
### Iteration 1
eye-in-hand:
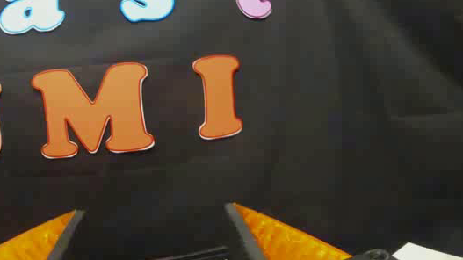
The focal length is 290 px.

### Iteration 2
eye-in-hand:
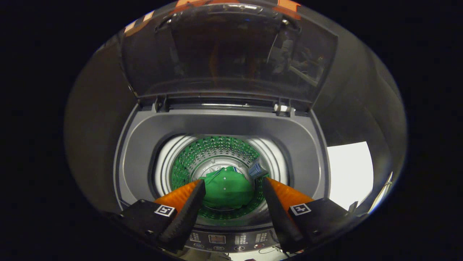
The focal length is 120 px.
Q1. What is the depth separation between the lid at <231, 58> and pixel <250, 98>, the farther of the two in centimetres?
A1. 5.8

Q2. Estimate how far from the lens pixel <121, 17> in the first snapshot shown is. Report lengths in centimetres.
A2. 85.3

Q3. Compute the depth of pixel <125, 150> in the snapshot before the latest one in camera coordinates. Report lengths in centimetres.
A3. 89.8

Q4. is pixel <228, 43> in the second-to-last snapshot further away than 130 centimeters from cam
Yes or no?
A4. No.

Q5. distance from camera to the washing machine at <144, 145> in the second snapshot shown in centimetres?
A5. 18.1

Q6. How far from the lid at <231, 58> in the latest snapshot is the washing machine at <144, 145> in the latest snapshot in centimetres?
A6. 22.8

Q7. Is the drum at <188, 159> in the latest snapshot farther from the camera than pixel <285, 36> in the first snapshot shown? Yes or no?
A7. No.

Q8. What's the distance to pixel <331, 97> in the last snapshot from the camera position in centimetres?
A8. 60.8

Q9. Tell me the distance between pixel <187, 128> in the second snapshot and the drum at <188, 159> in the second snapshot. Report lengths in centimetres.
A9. 8.3

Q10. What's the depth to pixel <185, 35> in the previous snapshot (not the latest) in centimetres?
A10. 94.0

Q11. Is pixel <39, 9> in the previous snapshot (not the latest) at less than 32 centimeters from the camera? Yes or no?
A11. No.

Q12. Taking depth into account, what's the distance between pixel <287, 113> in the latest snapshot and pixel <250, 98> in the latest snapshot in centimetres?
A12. 7.4

